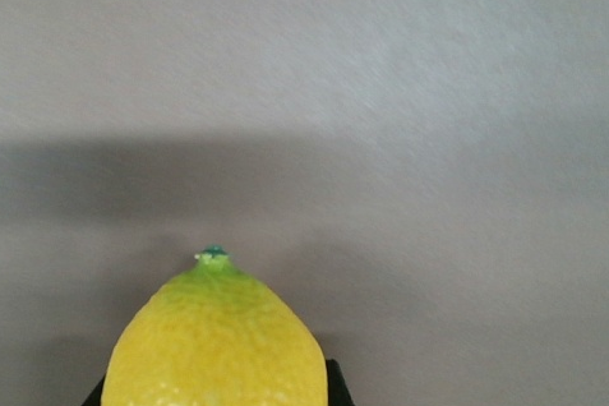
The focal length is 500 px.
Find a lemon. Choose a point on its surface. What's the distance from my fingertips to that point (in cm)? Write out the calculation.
Where the fingertips would meet: at (224, 380), depth: about 16.4 cm
Lemon: at (216, 395), depth: about 10.4 cm
Ahead = object depth - fingertip depth = 10.4 - 16.4 = -6.0 cm
Right of the fingertips: about 0.2 cm
Down from the fingertips: about -1.9 cm
Distance = sqrt(ahead^2 + right^2 + down^2) = sqrt((-6.0)^2 + 0.2^2 + (-1.9)^2) = 6.3 cm
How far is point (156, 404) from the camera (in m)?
0.104
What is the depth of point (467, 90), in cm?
16.6
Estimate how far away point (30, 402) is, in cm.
18.7
